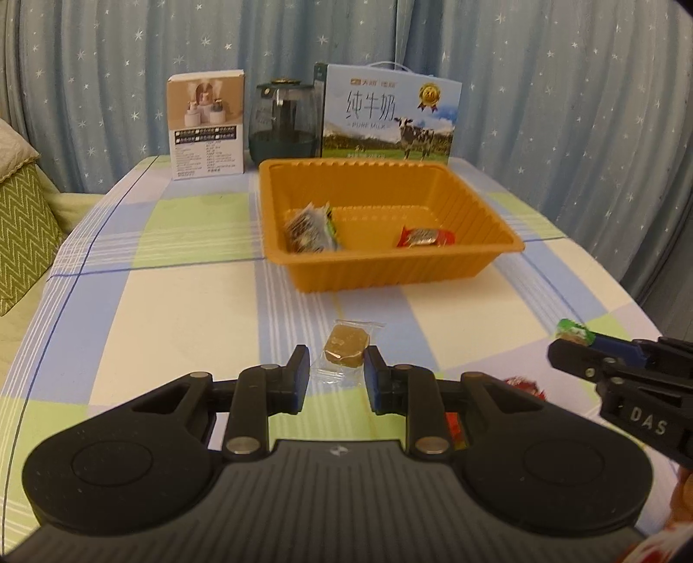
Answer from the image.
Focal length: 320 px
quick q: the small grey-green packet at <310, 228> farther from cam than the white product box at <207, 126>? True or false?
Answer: false
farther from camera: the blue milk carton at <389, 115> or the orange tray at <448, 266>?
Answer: The blue milk carton lies farther out.
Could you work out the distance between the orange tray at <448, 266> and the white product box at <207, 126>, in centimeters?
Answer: Around 44.6cm, point to point.
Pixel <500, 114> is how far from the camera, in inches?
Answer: Maybe 28.8in.
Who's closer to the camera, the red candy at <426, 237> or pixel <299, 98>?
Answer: The red candy at <426, 237> is closest.
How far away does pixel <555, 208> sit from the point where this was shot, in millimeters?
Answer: Its depth is about 925mm.
